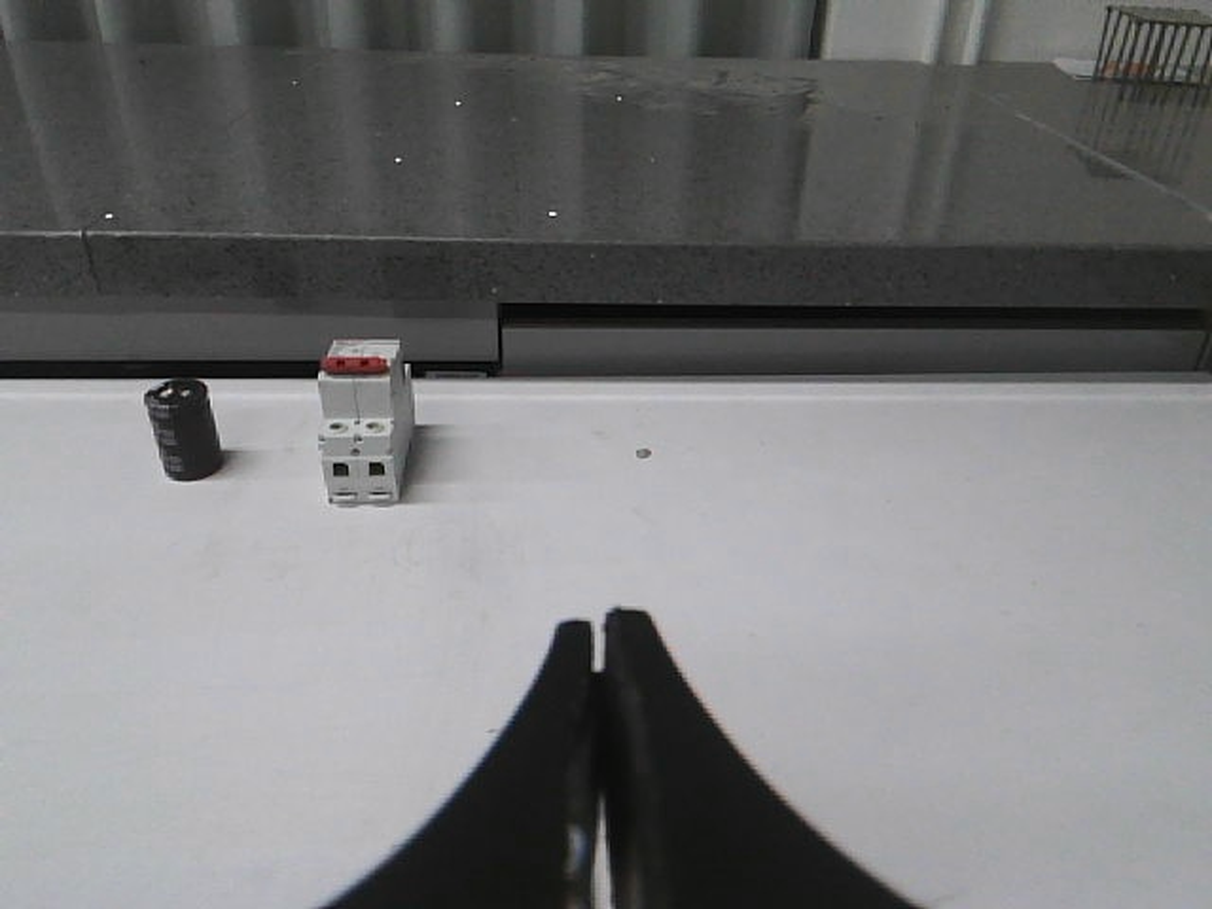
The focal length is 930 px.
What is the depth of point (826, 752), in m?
0.351
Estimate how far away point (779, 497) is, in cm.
49.3
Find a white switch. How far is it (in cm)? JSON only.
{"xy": [364, 423], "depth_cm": 46.5}
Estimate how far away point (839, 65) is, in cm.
101.4
